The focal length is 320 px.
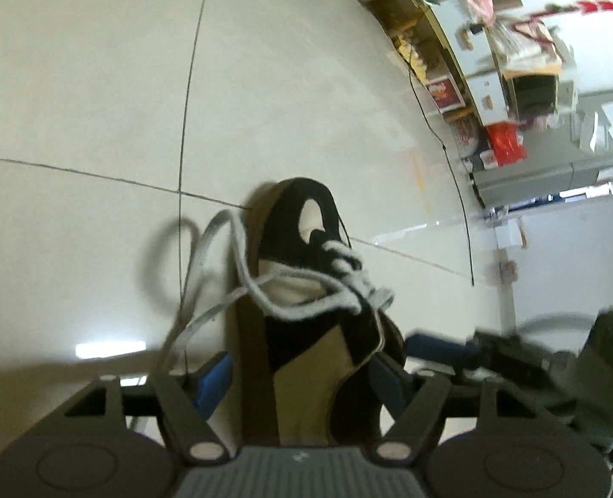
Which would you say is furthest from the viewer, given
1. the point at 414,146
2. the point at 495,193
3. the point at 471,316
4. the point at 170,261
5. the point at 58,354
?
the point at 495,193

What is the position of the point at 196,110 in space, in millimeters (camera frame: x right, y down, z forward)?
(-84, -109, 222)

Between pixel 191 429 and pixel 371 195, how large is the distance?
420mm

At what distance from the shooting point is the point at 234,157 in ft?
0.804

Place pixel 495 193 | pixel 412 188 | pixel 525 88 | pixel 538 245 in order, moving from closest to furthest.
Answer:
1. pixel 412 188
2. pixel 525 88
3. pixel 495 193
4. pixel 538 245

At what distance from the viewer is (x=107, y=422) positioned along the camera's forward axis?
5.6cm

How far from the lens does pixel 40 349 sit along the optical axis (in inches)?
4.21

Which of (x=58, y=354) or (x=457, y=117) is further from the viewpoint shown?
(x=457, y=117)

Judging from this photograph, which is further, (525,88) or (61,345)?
(525,88)

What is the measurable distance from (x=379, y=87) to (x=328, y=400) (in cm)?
69.1

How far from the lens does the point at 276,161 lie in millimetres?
288

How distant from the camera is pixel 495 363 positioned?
17.1cm

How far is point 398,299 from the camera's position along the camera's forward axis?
1.461 feet

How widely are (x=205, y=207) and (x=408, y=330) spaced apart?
360 mm

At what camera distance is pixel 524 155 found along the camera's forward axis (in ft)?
5.096

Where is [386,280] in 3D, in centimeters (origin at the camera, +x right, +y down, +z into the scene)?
(10.8, 4.2, 42.2)

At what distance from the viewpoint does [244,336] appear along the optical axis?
202mm

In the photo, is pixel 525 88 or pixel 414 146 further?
pixel 525 88

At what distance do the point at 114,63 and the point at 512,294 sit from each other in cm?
352.1

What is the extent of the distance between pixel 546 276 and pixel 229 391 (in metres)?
3.506

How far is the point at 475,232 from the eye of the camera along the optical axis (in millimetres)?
1439

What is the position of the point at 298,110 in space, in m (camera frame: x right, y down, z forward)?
(-0.008, -0.159, 0.342)

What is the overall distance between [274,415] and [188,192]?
0.503ft
